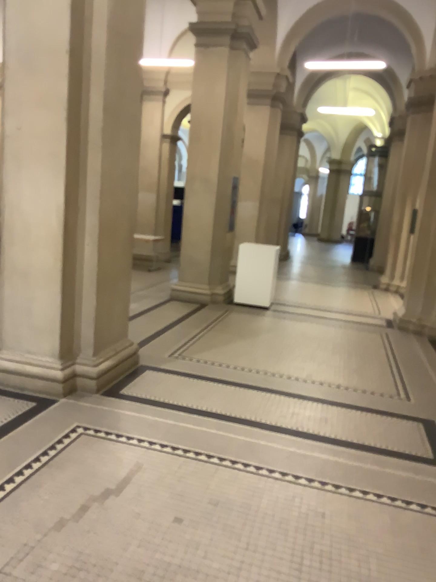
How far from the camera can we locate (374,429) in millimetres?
3637

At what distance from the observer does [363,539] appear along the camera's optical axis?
2.40m

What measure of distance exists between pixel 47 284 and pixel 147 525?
2.05m

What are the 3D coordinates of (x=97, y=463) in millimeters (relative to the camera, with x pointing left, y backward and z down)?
(713, -2840, 1068)

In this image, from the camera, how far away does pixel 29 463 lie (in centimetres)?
277

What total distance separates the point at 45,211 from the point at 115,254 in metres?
0.76

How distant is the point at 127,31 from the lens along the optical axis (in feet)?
11.8

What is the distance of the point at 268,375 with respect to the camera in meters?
4.56

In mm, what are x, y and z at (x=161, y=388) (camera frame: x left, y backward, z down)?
(476, -4051, 886)

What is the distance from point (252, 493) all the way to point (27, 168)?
2.79 metres

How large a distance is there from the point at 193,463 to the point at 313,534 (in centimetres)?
85

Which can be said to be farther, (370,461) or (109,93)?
(109,93)

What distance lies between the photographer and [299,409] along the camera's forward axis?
3.89 metres

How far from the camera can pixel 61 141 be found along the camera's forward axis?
3523 mm

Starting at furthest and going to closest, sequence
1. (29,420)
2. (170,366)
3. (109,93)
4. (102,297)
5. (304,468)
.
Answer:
(170,366) > (102,297) > (109,93) > (29,420) > (304,468)

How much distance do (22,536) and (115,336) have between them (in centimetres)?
222

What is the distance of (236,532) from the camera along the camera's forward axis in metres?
2.37

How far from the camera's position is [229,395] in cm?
405

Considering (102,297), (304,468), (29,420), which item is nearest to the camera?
(304,468)

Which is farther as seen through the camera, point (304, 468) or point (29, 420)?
point (29, 420)

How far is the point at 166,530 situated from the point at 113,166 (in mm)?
2769

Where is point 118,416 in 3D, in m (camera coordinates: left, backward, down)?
(0.72, -3.47, 0.96)

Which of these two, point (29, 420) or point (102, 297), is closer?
point (29, 420)
